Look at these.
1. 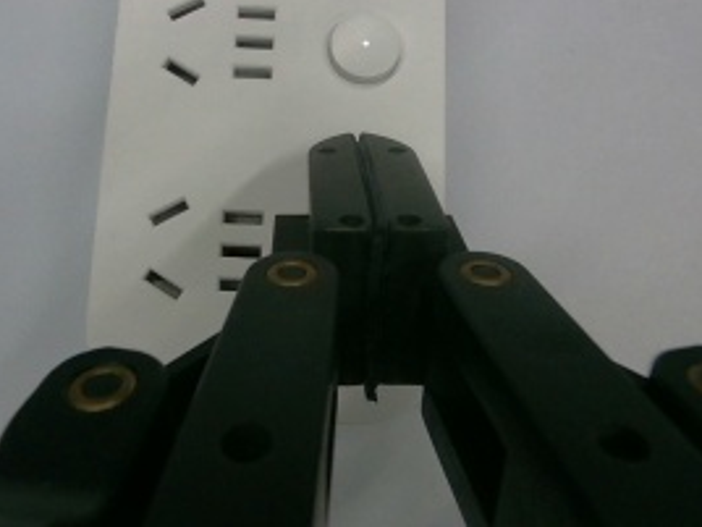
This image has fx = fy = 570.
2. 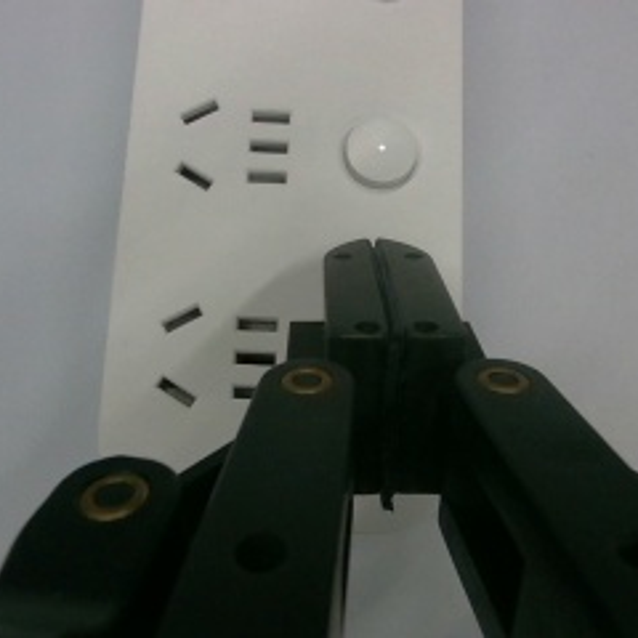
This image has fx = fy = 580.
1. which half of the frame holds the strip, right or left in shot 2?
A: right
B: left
B: left
